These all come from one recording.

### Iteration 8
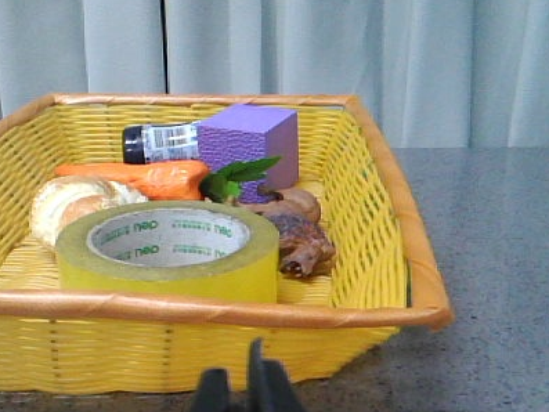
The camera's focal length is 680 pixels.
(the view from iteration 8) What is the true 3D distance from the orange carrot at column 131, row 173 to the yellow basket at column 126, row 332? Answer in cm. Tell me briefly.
Straight line: 27 centimetres.
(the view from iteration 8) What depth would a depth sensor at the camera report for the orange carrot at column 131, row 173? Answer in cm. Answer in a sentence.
I'd estimate 51 centimetres.

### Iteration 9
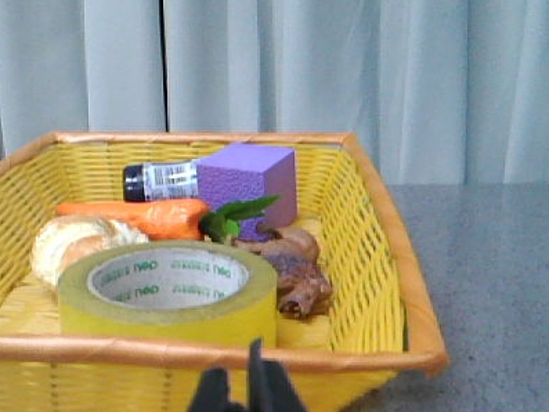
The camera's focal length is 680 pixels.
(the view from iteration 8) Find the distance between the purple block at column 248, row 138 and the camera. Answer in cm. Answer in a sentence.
Its depth is about 51 centimetres.

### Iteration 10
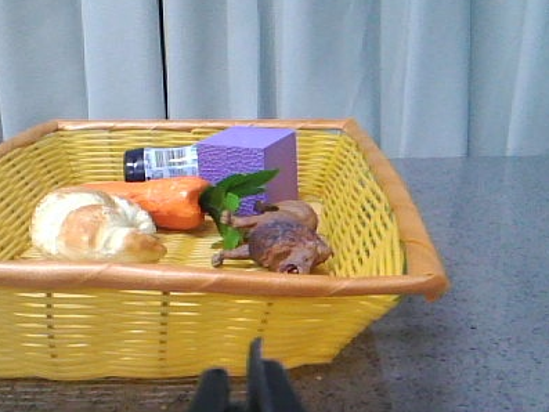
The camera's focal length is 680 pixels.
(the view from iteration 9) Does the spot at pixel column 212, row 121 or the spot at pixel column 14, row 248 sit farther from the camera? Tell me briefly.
The spot at pixel column 212, row 121, by depth.
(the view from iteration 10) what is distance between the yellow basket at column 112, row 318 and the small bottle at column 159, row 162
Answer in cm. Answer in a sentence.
It comes to 31 centimetres.
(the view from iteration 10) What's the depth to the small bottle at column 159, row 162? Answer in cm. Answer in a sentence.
It's roughly 56 centimetres from the lens.
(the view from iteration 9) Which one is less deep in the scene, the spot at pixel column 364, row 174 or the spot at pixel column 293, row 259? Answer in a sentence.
The spot at pixel column 293, row 259 is nearer.
